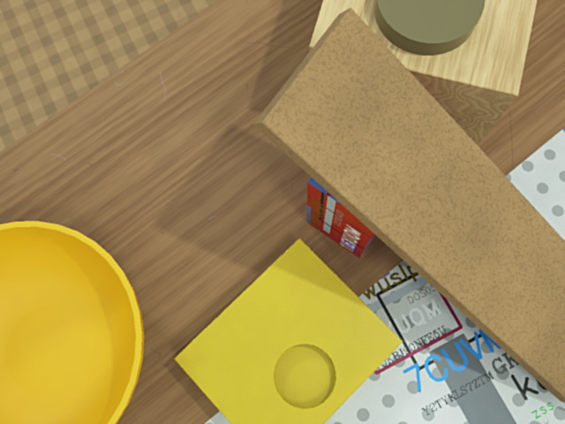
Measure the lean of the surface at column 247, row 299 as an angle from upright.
90°
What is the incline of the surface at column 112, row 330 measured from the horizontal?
34°
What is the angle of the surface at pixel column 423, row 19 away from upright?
90°
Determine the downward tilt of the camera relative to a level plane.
75°
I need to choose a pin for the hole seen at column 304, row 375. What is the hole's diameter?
3.4 cm
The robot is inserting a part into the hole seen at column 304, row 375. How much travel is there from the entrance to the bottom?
0.7 cm
